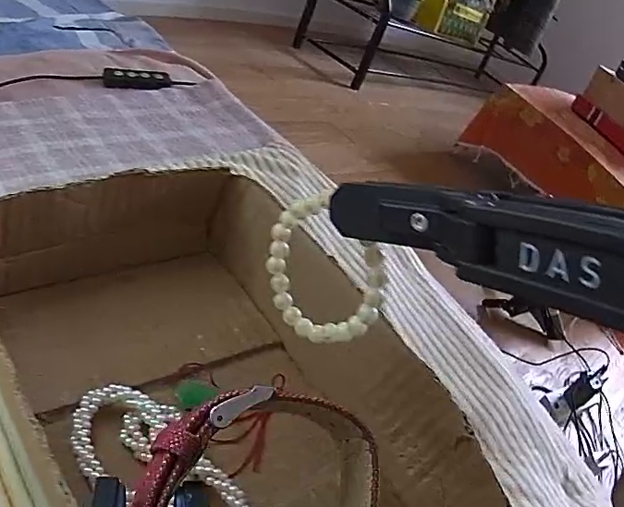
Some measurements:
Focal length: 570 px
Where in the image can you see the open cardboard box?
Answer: (411, 359)
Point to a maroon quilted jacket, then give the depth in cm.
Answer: I don't see the maroon quilted jacket anywhere in the frame.
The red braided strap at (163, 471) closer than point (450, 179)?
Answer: Yes.
